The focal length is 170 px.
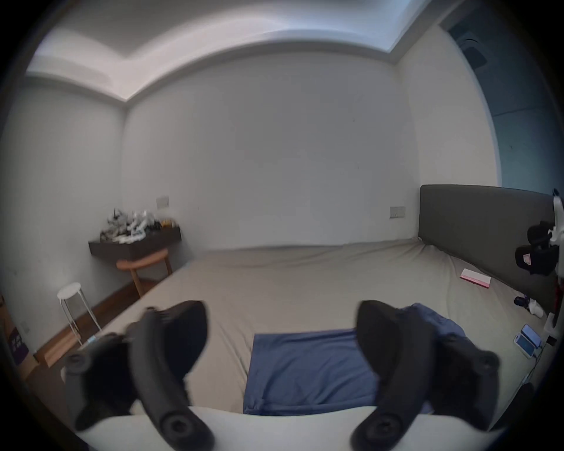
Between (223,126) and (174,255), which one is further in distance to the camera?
(174,255)

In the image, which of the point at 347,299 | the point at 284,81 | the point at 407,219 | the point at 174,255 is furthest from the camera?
the point at 174,255

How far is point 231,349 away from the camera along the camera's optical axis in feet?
1.366

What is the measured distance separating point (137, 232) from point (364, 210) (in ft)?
6.089

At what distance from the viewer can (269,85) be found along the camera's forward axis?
1.096 m

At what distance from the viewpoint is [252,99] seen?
113.3 centimetres

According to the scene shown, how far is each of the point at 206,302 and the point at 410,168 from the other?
5.934 feet

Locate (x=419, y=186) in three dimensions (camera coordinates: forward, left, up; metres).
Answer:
(1.180, -1.274, 0.368)

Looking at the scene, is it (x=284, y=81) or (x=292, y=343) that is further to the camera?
(x=284, y=81)

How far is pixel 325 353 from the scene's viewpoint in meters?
0.387

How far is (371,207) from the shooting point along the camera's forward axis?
1256 millimetres

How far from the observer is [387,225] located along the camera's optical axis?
1.273 m

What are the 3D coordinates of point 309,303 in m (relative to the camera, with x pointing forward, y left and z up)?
(0.646, -0.114, -0.322)

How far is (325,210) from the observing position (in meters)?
1.286

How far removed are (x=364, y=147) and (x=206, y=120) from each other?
137.3 cm

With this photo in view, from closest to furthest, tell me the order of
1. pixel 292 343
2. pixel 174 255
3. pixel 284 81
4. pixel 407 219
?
pixel 292 343
pixel 284 81
pixel 407 219
pixel 174 255

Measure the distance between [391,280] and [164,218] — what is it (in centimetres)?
189.5

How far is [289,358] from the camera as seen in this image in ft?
1.258

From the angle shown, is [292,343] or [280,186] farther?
[280,186]

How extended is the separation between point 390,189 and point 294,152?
86.3cm

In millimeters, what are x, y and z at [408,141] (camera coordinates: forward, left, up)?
(1108, -1146, 770)

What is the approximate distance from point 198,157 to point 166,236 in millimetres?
743

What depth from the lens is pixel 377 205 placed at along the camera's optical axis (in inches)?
49.17
